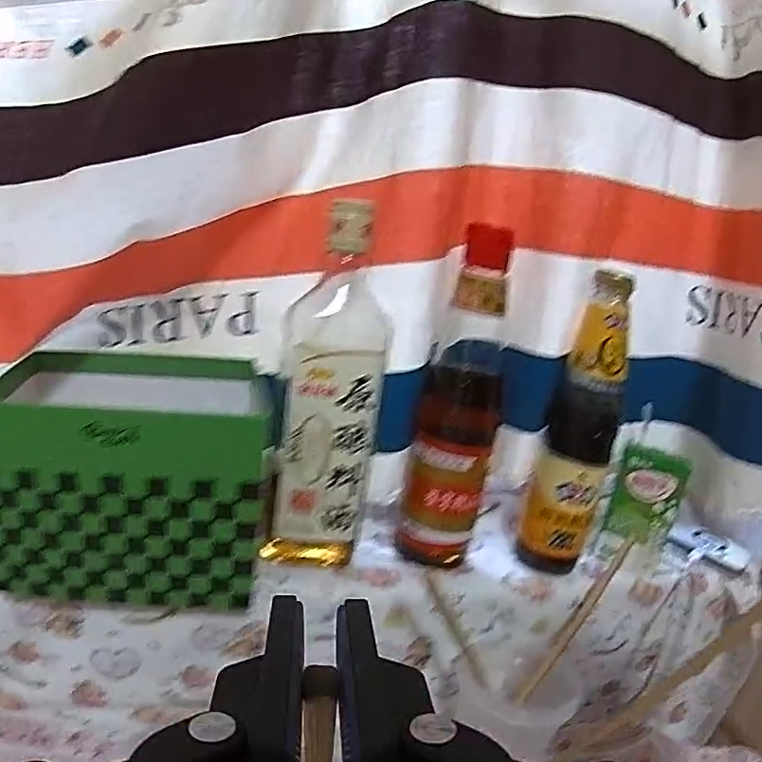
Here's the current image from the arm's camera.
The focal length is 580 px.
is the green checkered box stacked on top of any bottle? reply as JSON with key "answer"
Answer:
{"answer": "no"}
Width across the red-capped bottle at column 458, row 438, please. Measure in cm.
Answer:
5.8
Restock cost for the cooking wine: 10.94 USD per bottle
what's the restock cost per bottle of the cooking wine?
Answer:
It costs 10.94 USD per bottle.
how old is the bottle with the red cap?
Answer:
Can't tell from the photo.
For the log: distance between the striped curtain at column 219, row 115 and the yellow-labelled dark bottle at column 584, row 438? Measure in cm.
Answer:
33.9
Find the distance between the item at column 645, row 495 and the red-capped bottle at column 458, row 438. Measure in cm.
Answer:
19.7
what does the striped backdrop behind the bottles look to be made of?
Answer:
It looks like fabric, probably a hanging cloth or curtain.
